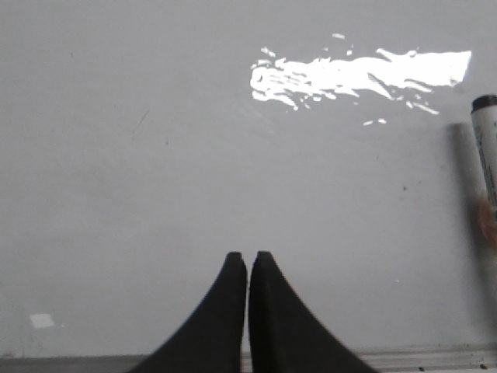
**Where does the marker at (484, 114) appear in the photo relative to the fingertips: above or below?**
Above.

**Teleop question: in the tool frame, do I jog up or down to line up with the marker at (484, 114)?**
Up.

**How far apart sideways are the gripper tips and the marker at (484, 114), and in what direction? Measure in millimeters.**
129 mm right.

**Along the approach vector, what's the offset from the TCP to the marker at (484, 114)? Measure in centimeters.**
Approximately 10.8 cm.

